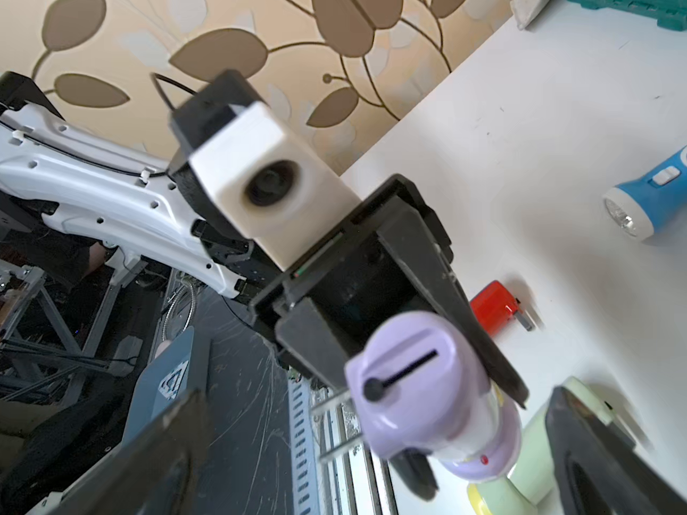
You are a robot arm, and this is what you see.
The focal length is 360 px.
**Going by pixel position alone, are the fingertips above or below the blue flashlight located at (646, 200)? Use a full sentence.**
In the image, the fingertips are below the blue flashlight located at (646, 200).

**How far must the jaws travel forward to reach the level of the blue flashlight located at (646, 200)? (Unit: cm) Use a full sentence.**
The axial distance from the jaws to the blue flashlight located at (646, 200) is 20.8 cm.

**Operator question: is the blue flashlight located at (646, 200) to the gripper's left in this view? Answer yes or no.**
no

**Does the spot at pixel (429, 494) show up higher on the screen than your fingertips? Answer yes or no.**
No.

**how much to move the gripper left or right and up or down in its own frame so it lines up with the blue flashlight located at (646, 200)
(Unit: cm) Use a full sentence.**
In the tool frame, pointing the fingers straight at the blue flashlight located at (646, 200) calls for a shift of 22.1 cm to the right and 3.9 cm down.

